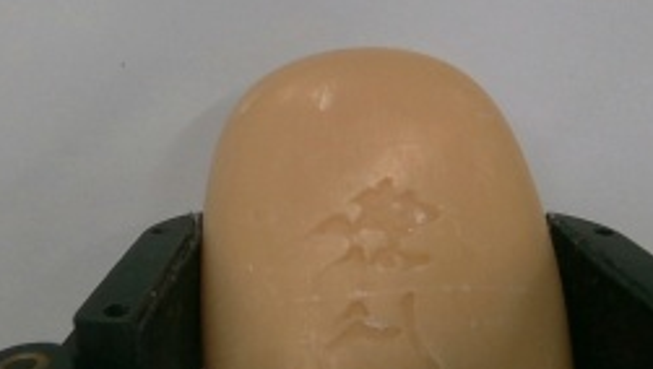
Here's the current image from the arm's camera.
point [446, 287] depth:
76 mm.
estimated depth of point [42, 367]:
63 mm.
point [500, 19] → point [58, 315] length:
120 mm.
distance from point [303, 105] to point [446, 287]:
36 mm.
point [58, 315] distance to camera:
110 mm.
depth to point [303, 105]:
90 mm.
distance from camera to point [357, 66]:
94 mm.
